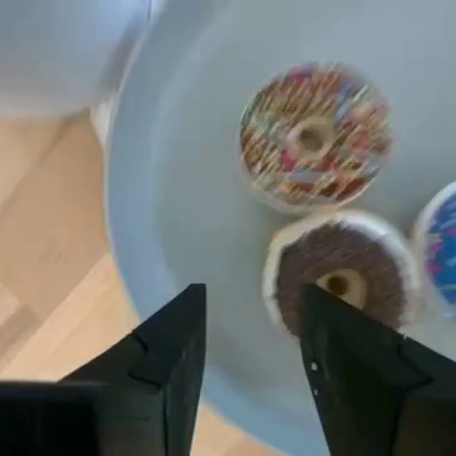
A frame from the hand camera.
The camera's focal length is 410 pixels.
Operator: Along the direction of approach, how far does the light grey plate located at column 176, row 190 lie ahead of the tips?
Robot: 5.5cm
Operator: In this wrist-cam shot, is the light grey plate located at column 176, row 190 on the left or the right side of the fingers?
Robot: left
